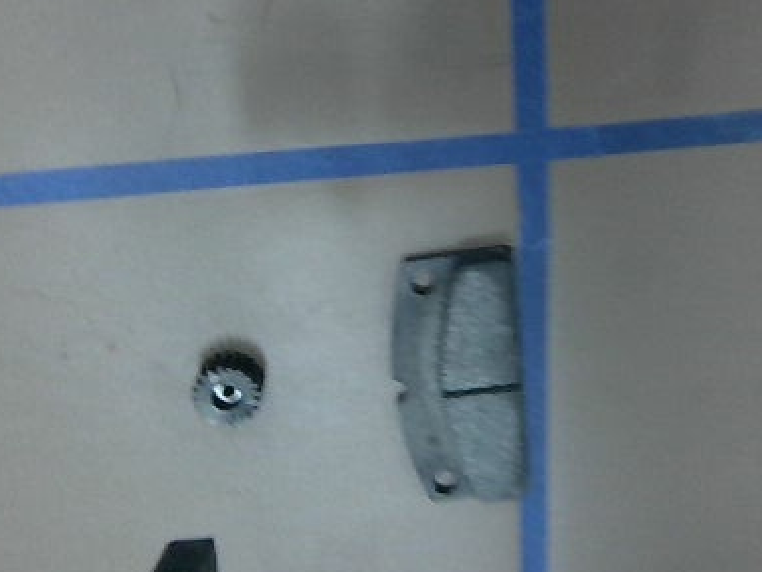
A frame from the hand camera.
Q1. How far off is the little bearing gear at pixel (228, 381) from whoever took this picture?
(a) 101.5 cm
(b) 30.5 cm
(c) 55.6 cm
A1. b

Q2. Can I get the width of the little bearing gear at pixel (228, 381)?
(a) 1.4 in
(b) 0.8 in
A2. b

